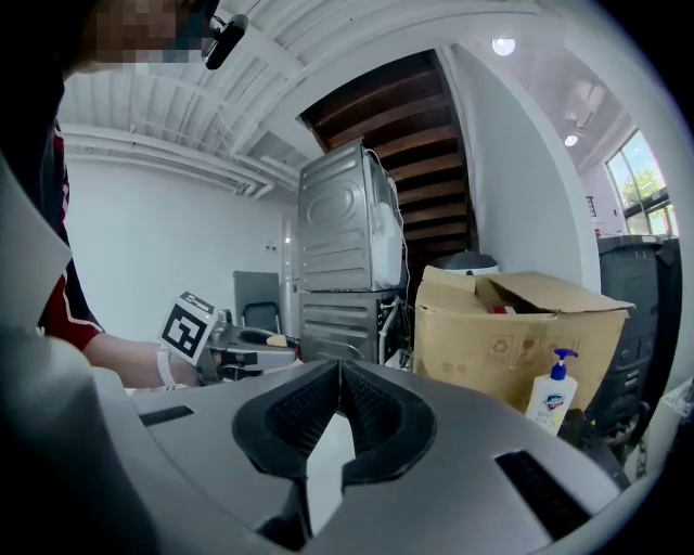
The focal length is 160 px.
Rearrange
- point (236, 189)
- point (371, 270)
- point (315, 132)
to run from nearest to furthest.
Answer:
point (371, 270), point (315, 132), point (236, 189)

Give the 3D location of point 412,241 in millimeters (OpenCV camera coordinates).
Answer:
(877, -482, 2070)

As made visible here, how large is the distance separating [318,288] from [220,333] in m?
0.684

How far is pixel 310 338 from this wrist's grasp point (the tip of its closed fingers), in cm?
88.4

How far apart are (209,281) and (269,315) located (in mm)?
872

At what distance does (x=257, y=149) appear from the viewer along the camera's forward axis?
149.3 cm

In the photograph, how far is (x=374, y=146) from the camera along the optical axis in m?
1.336

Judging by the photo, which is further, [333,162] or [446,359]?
[333,162]

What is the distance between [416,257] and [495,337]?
2063 millimetres

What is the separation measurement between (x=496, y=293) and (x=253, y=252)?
8.285 feet

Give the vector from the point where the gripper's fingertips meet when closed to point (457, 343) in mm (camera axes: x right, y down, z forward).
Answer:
(248, 91, 198)

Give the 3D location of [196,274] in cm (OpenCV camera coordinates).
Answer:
(-171.7, -2.8, 148.8)

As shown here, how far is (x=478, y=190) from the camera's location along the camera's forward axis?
136.6 cm

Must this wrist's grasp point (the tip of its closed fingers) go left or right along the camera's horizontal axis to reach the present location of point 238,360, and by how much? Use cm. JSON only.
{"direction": "left", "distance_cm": 14.3}

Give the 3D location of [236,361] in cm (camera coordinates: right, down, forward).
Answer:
(-15.2, 11.7, 18.7)

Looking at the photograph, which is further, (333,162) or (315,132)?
(315,132)

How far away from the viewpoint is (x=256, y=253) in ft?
6.976

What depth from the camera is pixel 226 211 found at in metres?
1.773

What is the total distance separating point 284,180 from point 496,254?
2433 mm

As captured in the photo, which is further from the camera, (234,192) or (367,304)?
(234,192)

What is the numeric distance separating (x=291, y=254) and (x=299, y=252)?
1.712 m

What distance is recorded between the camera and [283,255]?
2.475 m

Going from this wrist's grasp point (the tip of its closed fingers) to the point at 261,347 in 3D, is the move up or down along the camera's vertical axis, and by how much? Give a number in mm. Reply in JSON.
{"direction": "down", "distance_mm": 48}

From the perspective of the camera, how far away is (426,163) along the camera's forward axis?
128.6 centimetres

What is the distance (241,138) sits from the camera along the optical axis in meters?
1.119

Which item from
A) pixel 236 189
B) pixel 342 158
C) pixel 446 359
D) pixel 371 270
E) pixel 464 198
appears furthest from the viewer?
pixel 236 189

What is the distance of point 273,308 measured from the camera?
2128mm
